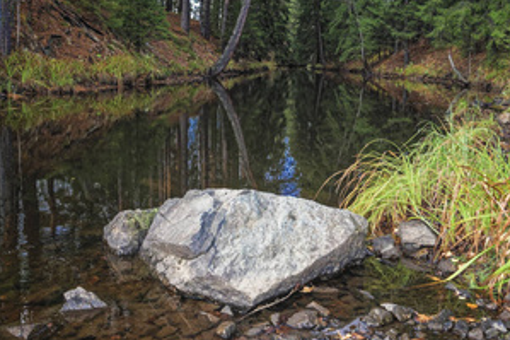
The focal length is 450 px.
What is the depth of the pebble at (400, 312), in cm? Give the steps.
Endpoints: (380, 305), (415, 315)
Actual span ≈ 22.8 cm
Span in the image = √((415 - 380)² + (315 - 305)²) = 36 px
Distance = focal length × actual span / span in the image = 450 × 22.8 / 36 = 285.0 cm
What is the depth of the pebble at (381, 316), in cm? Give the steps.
Endpoints: (366, 316), (393, 316)
Actual span ≈ 16.3 cm
Span in the image = 393 - 366 = 27 px
Distance = focal length × actual span / span in the image = 450 × 16.3 / 27 = 271.7 cm
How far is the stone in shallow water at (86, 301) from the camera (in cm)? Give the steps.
Endpoints: (60, 308), (107, 305)
Actual span ≈ 30.3 cm
Span in the image = √((107 - 60)² + (308 - 305)²) = 47 px
Distance = focal length × actual span / span in the image = 450 × 30.3 / 47 = 290.1 cm
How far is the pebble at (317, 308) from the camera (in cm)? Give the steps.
Endpoints: (308, 303), (330, 315)
Actual span ≈ 16.0 cm
Span in the image = √((330 - 308)² + (315 - 303)²) = 25 px
Distance = focal length × actual span / span in the image = 450 × 16.0 / 25 = 288.0 cm
